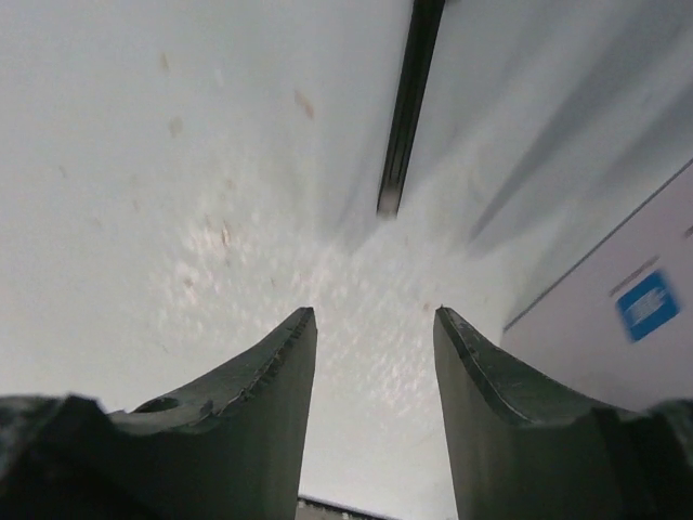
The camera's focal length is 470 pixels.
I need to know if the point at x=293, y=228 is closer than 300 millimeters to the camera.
Yep.

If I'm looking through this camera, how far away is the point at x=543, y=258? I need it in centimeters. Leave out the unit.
15.0

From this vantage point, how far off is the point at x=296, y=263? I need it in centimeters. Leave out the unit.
16.3

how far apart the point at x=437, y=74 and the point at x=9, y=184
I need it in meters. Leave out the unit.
0.137

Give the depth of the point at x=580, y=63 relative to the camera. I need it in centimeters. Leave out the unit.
10.9

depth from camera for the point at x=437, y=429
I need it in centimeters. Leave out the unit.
23.0

